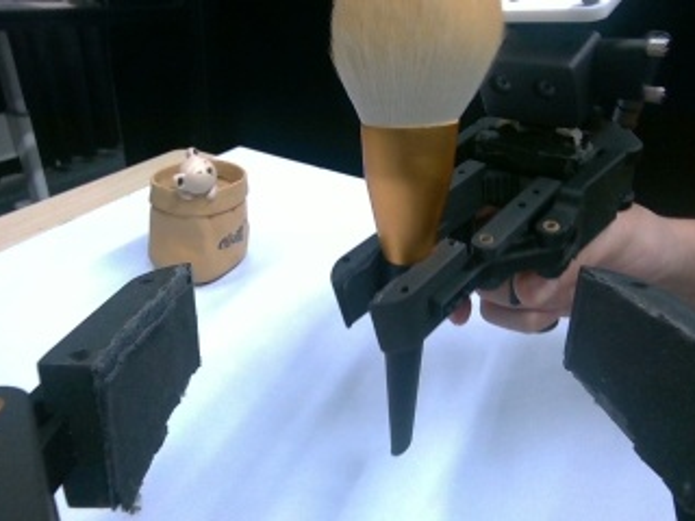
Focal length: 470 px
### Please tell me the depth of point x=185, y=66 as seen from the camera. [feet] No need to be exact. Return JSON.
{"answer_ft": 5}

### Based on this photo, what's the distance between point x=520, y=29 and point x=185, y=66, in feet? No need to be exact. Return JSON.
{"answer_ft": 5}

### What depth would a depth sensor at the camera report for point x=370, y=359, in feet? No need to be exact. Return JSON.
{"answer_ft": 1}

